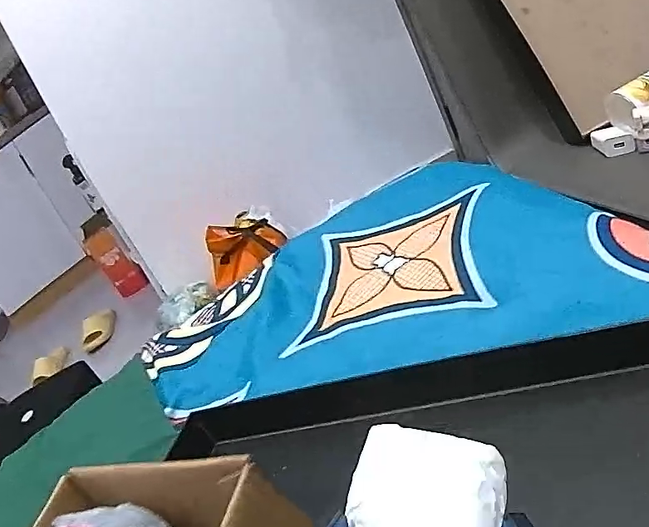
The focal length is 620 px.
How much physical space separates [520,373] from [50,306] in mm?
2693

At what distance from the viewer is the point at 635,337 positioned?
31.7 cm

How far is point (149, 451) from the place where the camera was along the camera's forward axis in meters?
0.520

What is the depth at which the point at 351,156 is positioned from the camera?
1.707 m

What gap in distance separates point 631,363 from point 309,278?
14.30 inches

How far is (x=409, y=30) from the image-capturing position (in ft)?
5.446

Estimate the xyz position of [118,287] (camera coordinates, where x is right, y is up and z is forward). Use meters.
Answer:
(-0.762, -0.065, 2.206)

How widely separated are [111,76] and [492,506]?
1522 mm

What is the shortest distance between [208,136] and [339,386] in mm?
1261

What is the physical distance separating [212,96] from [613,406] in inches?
55.10

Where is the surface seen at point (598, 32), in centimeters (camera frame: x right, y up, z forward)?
(33.4, 31.3, 70.6)

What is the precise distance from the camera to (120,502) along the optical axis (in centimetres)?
32.8

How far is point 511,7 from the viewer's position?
0.688 m

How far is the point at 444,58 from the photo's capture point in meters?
0.717

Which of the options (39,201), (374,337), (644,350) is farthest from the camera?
(39,201)

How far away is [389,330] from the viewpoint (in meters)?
0.493

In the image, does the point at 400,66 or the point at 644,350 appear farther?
the point at 400,66

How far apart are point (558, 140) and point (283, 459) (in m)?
0.526

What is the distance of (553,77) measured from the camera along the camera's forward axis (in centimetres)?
67.7

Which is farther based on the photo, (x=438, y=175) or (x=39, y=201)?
(x=39, y=201)

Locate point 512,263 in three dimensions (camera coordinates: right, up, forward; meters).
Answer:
(0.149, 0.003, 0.480)

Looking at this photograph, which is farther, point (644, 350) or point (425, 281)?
point (425, 281)

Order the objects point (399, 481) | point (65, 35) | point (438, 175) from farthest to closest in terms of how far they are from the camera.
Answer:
point (65, 35) > point (438, 175) > point (399, 481)
